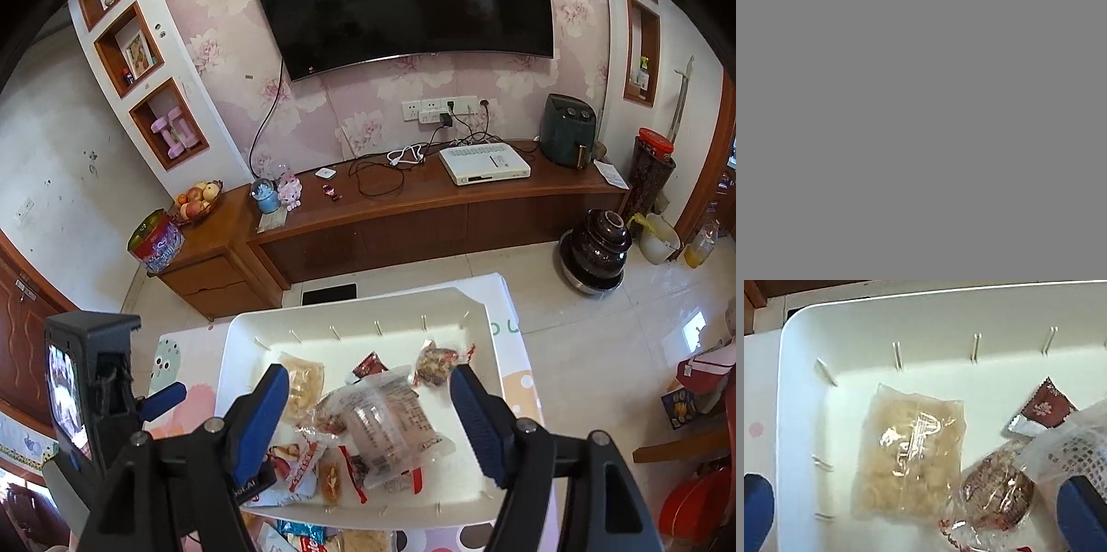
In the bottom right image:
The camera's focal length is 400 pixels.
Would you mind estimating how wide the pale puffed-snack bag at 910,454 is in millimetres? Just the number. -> 69
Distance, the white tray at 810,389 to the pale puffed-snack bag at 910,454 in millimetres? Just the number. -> 82
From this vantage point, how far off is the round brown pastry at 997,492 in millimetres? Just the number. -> 240
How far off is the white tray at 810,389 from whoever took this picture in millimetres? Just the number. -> 268
